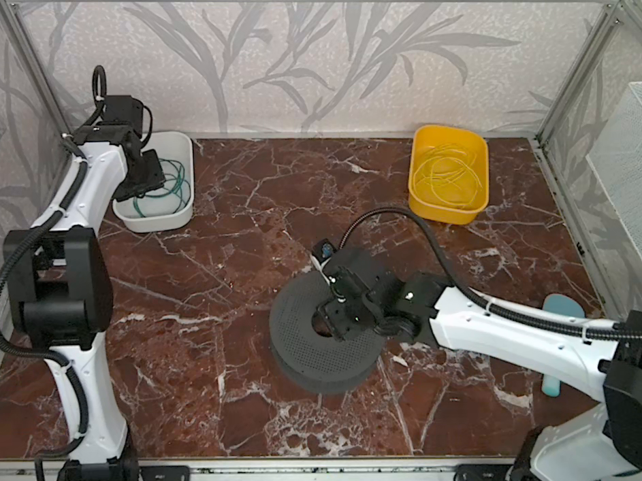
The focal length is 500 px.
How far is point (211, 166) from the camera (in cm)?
118.3
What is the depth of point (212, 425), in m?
0.82
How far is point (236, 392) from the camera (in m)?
0.85
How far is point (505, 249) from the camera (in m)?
1.03
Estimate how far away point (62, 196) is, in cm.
59.8
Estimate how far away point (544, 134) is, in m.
1.25
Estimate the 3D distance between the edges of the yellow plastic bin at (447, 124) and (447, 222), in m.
0.25
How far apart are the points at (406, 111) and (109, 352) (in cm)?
84.9
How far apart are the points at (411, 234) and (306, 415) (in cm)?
42.9
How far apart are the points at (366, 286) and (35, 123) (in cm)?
88.0
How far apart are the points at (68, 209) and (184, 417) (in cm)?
44.4
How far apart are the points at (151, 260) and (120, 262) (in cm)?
6.2
